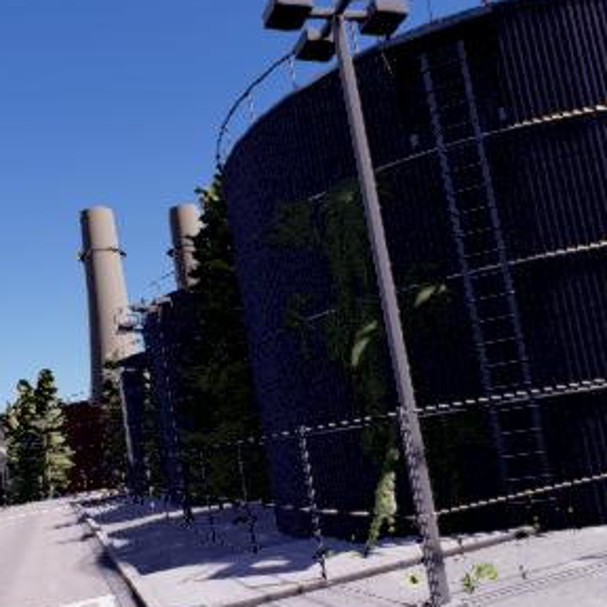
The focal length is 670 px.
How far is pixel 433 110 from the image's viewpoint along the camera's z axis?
53.7ft

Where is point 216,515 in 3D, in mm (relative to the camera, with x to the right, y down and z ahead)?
(-4011, 9813, 30174)

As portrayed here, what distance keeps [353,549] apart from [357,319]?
18.5 ft

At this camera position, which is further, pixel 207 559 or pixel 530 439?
pixel 207 559

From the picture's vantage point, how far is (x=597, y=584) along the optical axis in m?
10.1

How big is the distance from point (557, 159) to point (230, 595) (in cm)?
1192

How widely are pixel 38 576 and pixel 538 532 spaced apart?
15.6m

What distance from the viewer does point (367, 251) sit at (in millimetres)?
17102

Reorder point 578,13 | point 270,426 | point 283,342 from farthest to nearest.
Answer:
1. point 270,426
2. point 283,342
3. point 578,13

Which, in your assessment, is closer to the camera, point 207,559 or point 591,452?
point 591,452

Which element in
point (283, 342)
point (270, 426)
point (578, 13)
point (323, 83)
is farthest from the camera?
point (270, 426)

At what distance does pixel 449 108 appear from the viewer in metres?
16.6

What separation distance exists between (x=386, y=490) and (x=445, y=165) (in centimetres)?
765

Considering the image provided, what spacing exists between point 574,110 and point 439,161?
10.4ft

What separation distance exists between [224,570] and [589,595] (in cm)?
867

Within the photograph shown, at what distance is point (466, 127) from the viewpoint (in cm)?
1640

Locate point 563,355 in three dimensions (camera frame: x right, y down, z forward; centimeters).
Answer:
(580, 121, 1506)

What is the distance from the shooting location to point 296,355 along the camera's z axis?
1902 cm

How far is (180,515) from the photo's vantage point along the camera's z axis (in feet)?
109

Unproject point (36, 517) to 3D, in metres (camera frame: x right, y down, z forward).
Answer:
(-21.66, 17.53, 53.21)

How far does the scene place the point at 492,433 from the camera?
50.2ft

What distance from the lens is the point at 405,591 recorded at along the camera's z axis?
37.7ft

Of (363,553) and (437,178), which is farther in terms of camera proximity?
(437,178)
